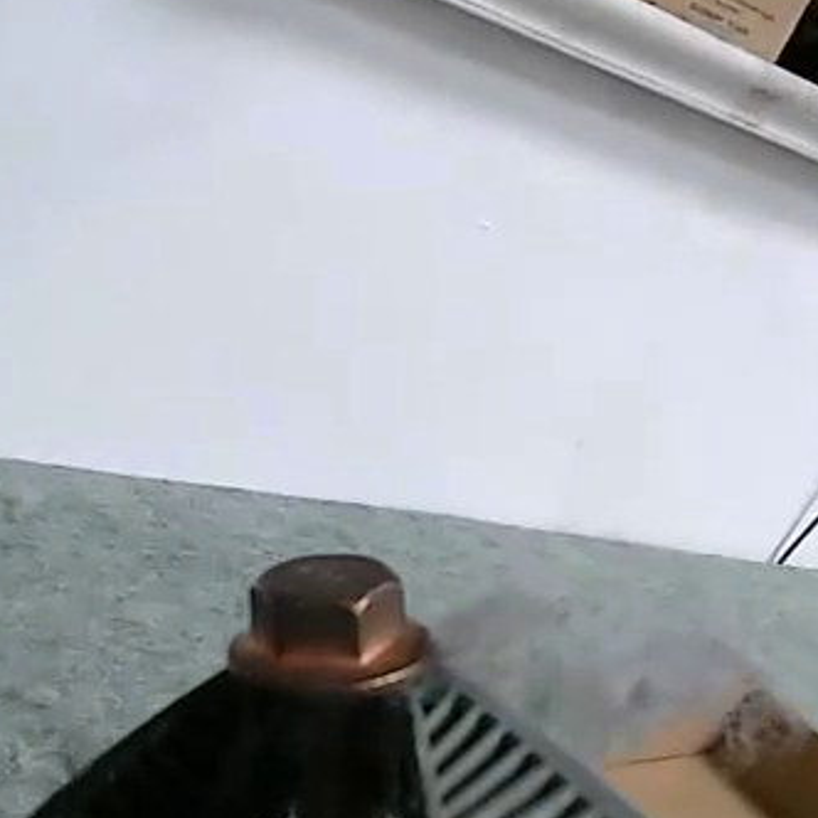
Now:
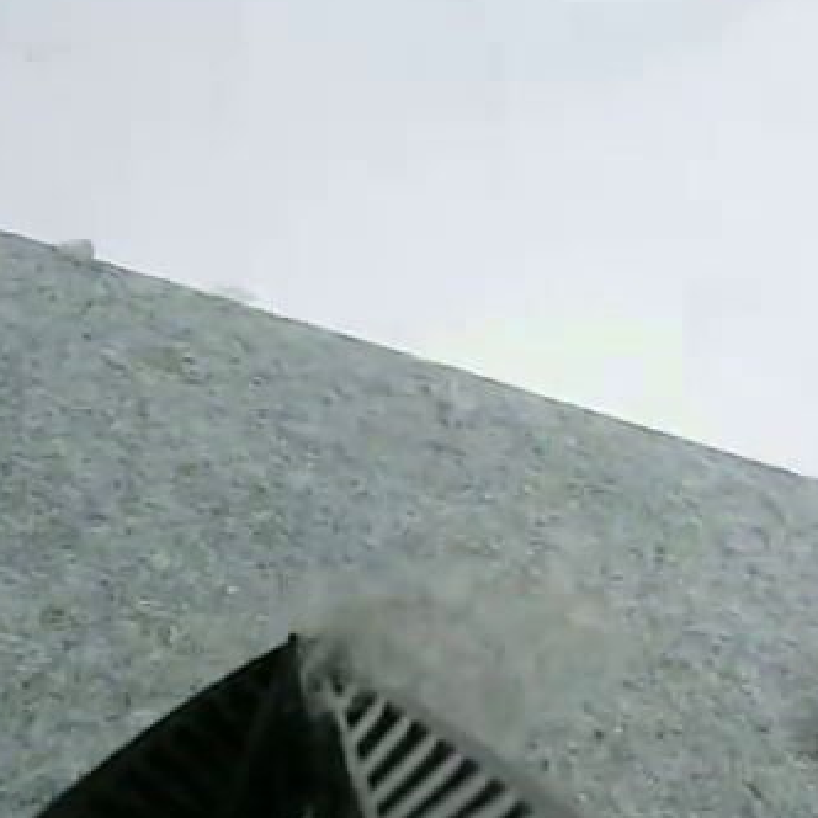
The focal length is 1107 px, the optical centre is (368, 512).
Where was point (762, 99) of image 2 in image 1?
[256, 183]
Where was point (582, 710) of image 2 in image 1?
hidden
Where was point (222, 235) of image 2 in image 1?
out of view
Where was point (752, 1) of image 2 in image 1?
[226, 97]
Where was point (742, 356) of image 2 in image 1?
[296, 410]
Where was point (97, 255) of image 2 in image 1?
out of view
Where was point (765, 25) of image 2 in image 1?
[242, 118]
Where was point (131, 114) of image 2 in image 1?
out of view
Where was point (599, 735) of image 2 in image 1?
hidden
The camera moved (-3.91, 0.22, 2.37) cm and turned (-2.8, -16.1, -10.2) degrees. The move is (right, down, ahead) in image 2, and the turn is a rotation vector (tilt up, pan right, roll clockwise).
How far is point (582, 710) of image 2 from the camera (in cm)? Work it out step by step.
In image 1: hidden, so can't triangulate
Estimated depth ≈ 32.4 cm
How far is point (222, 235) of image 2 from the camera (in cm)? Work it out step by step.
In image 1: out of view, so can't triangulate
Estimated depth ≈ 42.6 cm
